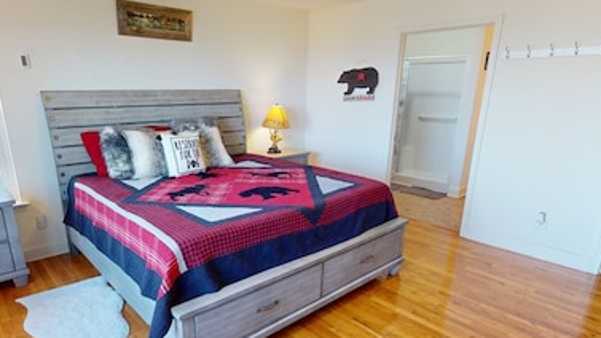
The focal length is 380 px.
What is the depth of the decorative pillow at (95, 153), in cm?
298.0
